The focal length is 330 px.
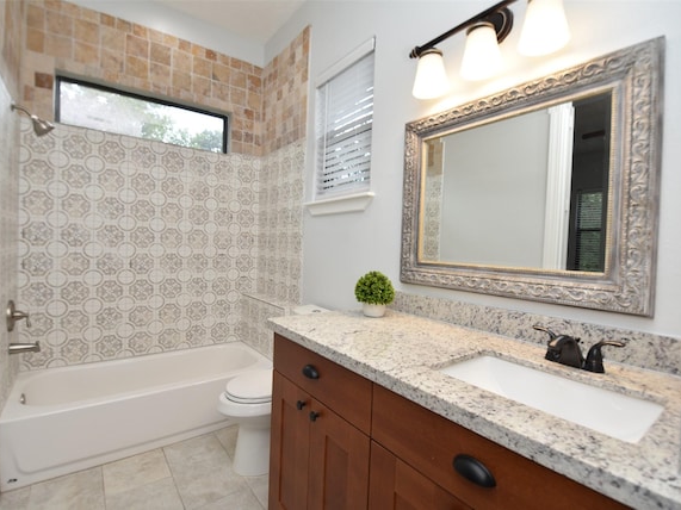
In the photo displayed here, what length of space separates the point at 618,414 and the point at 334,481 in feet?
2.51

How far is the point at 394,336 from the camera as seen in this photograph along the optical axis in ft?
3.75

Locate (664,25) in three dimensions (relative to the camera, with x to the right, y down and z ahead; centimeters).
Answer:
(84, -60, 88)

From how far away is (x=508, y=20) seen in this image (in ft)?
3.85

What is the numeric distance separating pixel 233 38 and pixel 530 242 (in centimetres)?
282

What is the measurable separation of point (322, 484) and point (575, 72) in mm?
1487

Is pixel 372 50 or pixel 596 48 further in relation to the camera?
pixel 372 50

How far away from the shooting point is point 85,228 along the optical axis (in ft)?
7.46

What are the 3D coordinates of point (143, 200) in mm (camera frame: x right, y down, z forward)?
(-1470, -405, 2462)

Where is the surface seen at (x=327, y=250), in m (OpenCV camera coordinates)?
(-0.09, -0.03, 2.11)

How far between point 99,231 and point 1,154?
0.76 meters

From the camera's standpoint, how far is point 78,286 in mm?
2259

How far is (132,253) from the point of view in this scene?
2.44 m

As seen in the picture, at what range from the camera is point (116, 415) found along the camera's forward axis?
1861 mm

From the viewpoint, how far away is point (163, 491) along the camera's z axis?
1639 mm

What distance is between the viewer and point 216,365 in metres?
2.73

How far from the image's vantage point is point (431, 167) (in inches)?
57.6

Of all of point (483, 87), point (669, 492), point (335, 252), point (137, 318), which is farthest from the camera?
point (137, 318)

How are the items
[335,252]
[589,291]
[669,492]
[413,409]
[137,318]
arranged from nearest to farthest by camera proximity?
[669,492]
[413,409]
[589,291]
[335,252]
[137,318]

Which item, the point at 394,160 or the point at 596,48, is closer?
the point at 596,48

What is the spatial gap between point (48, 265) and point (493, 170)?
268 cm

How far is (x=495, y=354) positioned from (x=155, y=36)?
300cm

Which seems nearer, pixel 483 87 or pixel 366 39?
pixel 483 87
